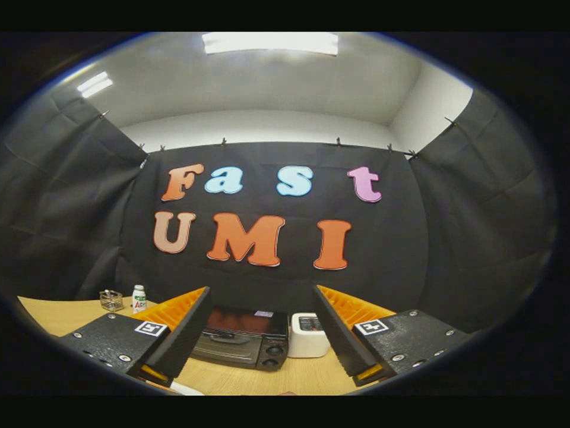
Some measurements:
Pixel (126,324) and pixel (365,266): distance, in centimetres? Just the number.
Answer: 98.7
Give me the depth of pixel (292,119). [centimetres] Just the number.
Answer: 210.6
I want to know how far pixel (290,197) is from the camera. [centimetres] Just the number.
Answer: 101.2
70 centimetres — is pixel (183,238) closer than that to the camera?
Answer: No
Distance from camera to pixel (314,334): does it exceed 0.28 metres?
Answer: Yes
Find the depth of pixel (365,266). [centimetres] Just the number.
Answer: 88.4
